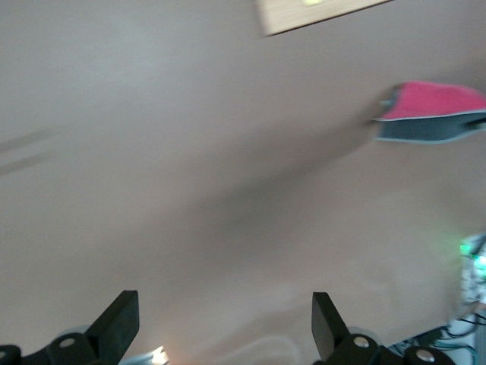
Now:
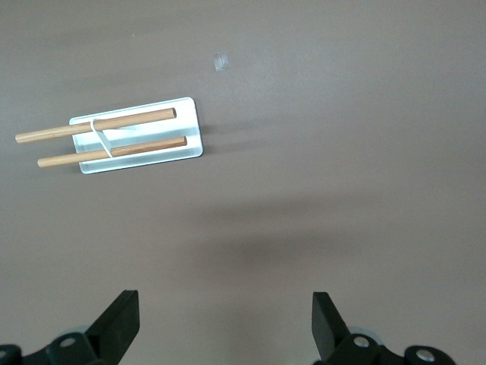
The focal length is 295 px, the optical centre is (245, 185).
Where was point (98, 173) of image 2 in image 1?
out of view
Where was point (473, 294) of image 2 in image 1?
[273, 242]
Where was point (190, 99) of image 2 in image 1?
out of view
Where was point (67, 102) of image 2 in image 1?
out of view
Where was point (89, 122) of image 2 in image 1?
out of view
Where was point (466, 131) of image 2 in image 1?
[231, 112]
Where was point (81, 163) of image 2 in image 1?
out of view
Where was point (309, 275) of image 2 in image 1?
[135, 263]
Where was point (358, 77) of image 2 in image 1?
[119, 79]
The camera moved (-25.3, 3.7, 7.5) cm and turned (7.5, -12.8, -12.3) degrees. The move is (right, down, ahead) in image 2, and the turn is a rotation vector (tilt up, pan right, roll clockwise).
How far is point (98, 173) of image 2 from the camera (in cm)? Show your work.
Same point in image 1: out of view, so can't triangulate
Depth by eye ≈ 56.2 cm
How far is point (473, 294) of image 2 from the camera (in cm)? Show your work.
Same point in image 1: (273, 242)
Lens distortion: small
Corrected for the turn = (273, 242) rotated by (-7.5, 12.8, 12.3) degrees = (325, 299)
Disparity in x = 325 - 473 = -148 px
Pixels from centre = 325 - 245 = 80 px
Depth = (focal length × move right - pixels from centre × move ahead) / disparity = (295 × (-25.3) - 80 × 7.5) / (-148) = (-7463.5 - 600) / (-148) = -8063.5 / (-148) = 54.5 cm
